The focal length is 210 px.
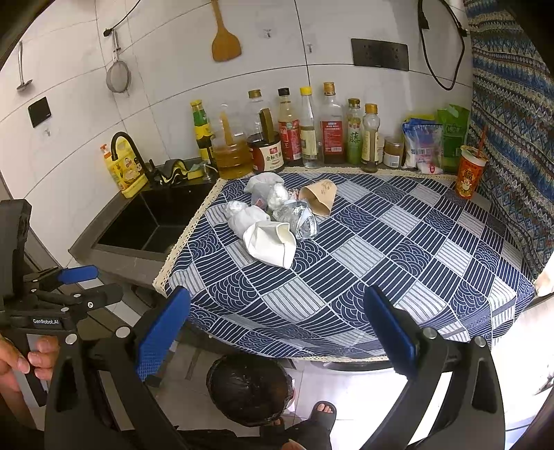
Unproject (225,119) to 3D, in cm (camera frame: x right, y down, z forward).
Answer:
(-13.4, -30.5, 52.0)

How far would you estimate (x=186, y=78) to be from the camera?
0.54 meters

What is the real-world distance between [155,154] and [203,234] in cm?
56.9

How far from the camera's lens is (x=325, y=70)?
1.545ft

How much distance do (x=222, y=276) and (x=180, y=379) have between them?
104.2cm

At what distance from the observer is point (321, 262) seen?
37.2 cm

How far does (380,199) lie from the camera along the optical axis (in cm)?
46.8

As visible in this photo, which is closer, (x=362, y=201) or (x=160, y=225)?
(x=362, y=201)

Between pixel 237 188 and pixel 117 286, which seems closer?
pixel 117 286

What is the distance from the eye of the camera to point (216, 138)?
1.915 feet

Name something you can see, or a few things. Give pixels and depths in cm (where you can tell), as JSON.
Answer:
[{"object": "black sink", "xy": [152, 222], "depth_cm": 83.8}, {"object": "patterned curtain", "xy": [512, 138]}, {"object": "black-lined bin", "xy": [248, 389], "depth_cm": 56.4}, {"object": "straw", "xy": [482, 140]}, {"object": "crumpled white paper bag", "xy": [272, 242], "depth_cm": 36.5}, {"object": "tipped brown paper cup", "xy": [320, 197], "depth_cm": 44.0}]

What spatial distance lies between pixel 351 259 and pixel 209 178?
0.54 metres

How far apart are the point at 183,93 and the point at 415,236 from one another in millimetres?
807

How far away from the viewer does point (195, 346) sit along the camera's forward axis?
1.07 meters

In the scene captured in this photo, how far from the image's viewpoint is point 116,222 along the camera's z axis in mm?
649

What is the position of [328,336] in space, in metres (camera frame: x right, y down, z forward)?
(0.098, 0.194, 0.342)

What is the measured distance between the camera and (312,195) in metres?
0.45

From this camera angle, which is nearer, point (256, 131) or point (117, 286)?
point (117, 286)
